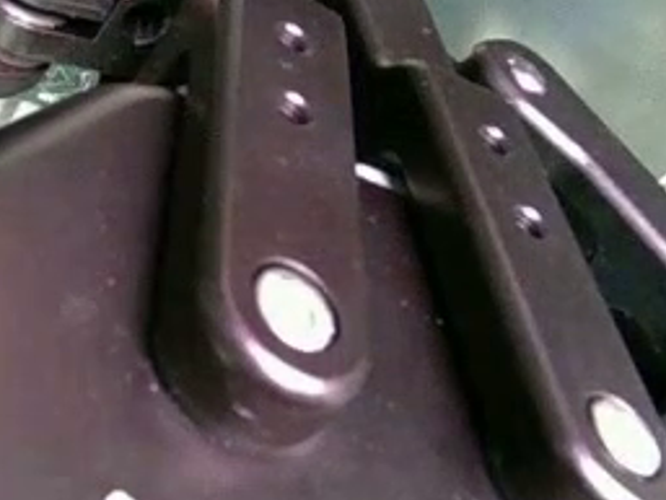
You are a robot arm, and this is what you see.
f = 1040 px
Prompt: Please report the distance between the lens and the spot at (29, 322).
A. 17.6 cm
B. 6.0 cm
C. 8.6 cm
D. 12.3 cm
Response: B

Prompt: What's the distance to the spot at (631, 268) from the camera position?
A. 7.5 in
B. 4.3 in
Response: B

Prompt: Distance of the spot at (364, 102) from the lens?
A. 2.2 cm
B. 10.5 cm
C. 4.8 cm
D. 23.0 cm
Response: B

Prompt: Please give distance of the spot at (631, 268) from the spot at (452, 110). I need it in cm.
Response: 2.6 cm

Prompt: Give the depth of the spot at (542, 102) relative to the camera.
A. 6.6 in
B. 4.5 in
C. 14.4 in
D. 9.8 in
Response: B

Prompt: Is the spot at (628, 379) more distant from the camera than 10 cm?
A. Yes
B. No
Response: B

